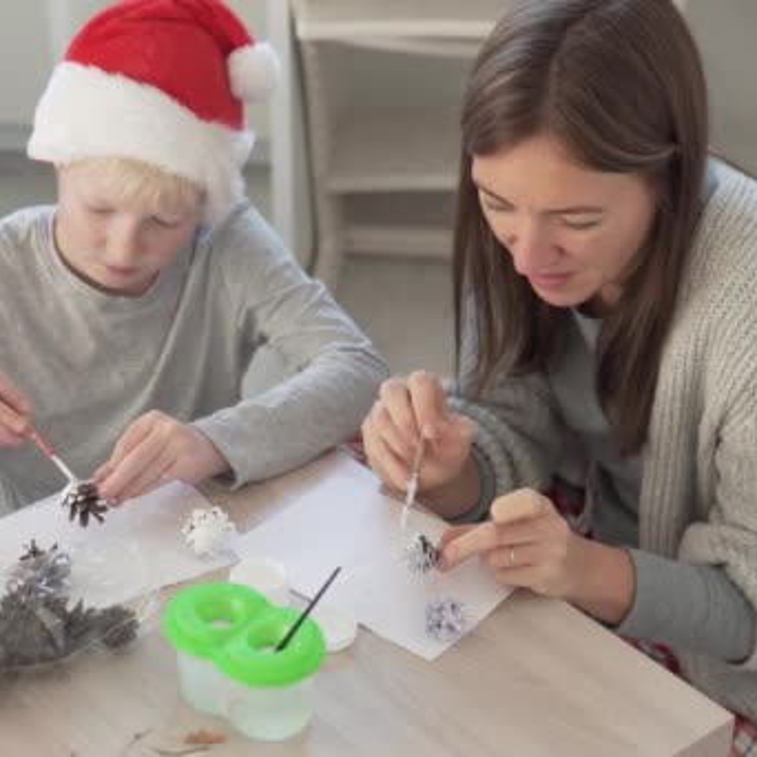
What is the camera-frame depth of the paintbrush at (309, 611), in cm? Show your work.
Opposite edges: (340, 567), (277, 651)
Real size across the view ~ 6.7 cm
Size in pixels = sqrt((340 - 277)**2 + (651 - 567)**2) = 105 px
Focal length ~ 1710 px
Distance = focal length * real size / size in pixels = 1710 * 6.7 / 105 = 109.1 cm
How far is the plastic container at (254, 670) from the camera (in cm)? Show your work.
Opposite edges: (167, 640), (326, 640)
Real size across the view ~ 10.3 cm
Size in pixels = 326 - 167 = 159 px
Distance = focal length * real size / size in pixels = 1710 * 10.3 / 159 = 110.8 cm
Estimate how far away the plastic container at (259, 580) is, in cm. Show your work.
Opposite edges: (230, 569), (288, 599)
Real size across the view ~ 4.8 cm
Size in pixels = sqrt((288 - 230)**2 + (599 - 569)**2) = 65 px
Distance = focal length * real size / size in pixels = 1710 * 4.8 / 65 = 126.3 cm
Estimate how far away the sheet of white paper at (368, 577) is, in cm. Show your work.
Opposite edges: (287, 502), (469, 632)
Real size across the view ~ 17.0 cm
Size in pixels = sqrt((469 - 287)**2 + (632 - 502)**2) = 224 px
Distance = focal length * real size / size in pixels = 1710 * 17.0 / 224 = 129.8 cm
